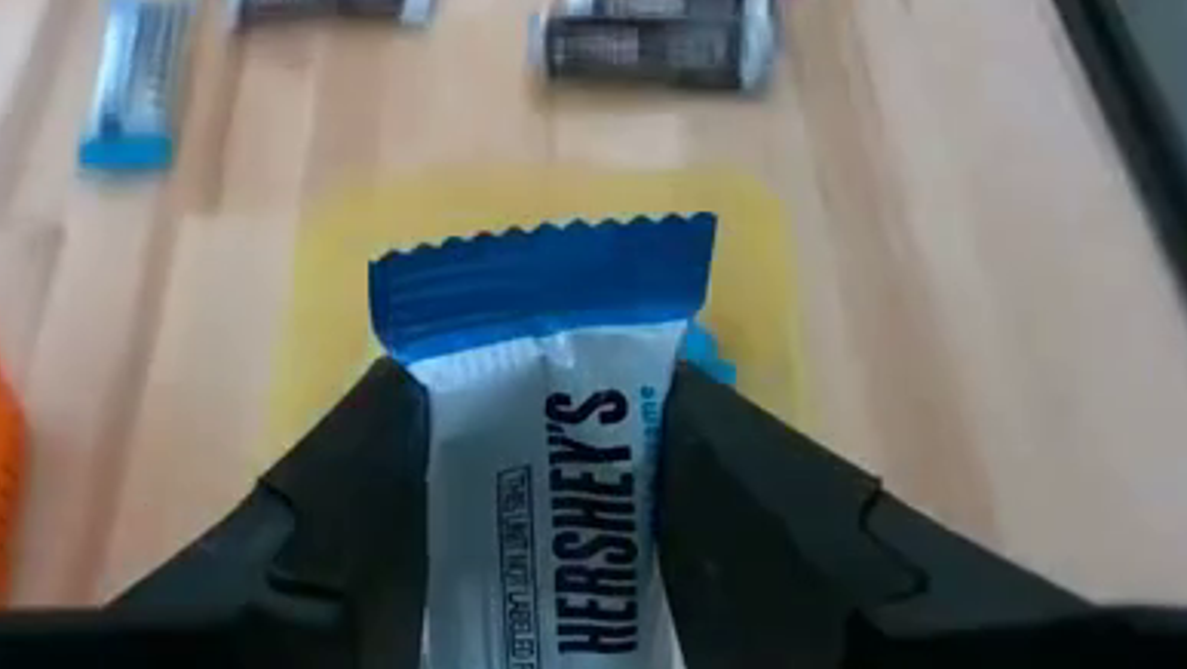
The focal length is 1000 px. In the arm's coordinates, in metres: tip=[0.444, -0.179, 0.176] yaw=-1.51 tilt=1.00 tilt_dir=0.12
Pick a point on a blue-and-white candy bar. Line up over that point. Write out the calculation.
Blue-and-white candy bar: pixel (541, 409)
Where the gripper would land: (542, 407)
Gap right in the picture ≈ 0.000 m
Gap up in the picture ≈ -0.006 m
Picture right, in the arm's axes = (cos(yaw), sin(yaw)) = (cos(-1.51), sin(-1.51)) = (0.061, -0.998)
Picture up, in the arm's axes = (-sin(yaw), cos(yaw)) = (0.998, 0.061)
Move = gap right × picture right + gap up × picture up = 0.000 × (0.061, -0.998) + (-0.006) × (0.998, 0.061) = (-0.006, 0.000) m
Goal = tip + move = (0.444, -0.179) + (-0.006, 0.000) = (0.438, -0.179) m
Distance to move = √((-0.006)² + 0.000²) = 0.006 m
Already lined up (within 0.02 m)? 0.006 < 0.02, so yes
